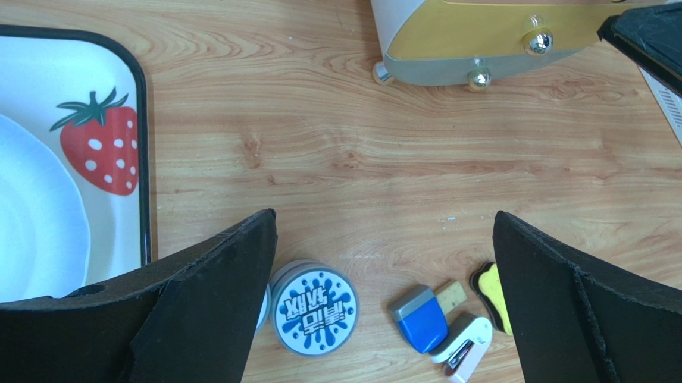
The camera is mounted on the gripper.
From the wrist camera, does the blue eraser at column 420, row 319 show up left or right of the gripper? I'd say right.
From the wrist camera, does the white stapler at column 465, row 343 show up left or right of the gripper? I'd say right.
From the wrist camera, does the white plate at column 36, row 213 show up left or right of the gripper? I'd say left.
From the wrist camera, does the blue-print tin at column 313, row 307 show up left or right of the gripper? I'd say left.
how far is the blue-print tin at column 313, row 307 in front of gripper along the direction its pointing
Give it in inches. I'd say 0.9 inches.
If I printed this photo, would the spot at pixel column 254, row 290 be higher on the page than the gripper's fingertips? No.
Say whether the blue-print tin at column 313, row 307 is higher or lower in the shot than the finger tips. The blue-print tin at column 313, row 307 is lower in the shot.
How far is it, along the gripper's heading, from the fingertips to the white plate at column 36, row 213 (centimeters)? Roughly 5.9 centimeters ahead of the tips.
